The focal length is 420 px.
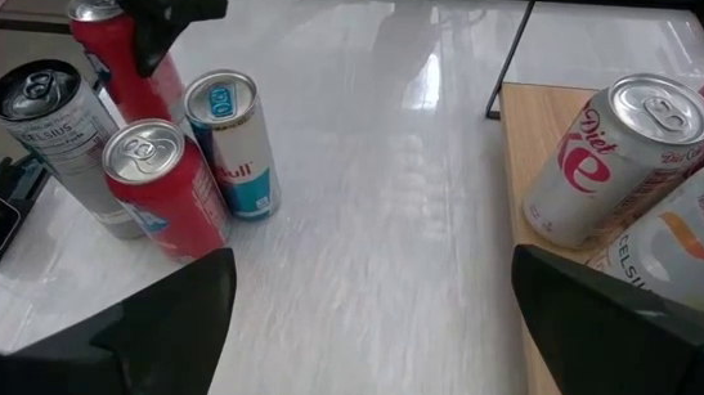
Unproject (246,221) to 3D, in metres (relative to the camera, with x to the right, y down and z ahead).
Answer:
(-0.098, 0.023, 0.381)

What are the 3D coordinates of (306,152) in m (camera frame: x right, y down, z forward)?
(-0.047, -0.046, 0.428)

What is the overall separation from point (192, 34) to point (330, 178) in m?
0.29

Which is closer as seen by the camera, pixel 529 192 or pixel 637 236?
pixel 637 236

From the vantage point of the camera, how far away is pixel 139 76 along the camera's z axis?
312mm

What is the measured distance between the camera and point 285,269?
1.178 feet

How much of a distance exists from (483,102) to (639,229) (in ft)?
0.93

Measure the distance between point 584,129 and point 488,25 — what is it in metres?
0.35

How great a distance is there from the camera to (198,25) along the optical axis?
1.768 feet

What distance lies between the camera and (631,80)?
0.25m

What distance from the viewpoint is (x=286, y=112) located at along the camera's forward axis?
45.7 cm

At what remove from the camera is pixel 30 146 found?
0.873ft

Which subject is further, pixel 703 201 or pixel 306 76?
pixel 306 76

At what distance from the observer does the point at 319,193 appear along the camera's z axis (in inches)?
15.82

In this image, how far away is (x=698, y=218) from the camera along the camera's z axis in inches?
7.05

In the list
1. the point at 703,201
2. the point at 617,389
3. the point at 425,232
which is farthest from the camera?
the point at 425,232

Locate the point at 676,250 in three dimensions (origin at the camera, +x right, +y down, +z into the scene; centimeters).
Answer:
(14.3, 2.3, 18.9)

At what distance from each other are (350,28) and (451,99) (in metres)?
0.17

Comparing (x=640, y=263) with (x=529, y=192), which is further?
(x=529, y=192)

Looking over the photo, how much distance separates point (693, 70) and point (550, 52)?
6.39 inches

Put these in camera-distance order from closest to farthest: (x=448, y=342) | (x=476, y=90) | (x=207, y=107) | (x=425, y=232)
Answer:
(x=207, y=107) → (x=448, y=342) → (x=425, y=232) → (x=476, y=90)

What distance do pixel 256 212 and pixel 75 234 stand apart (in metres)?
0.17

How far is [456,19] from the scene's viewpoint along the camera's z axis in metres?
0.55
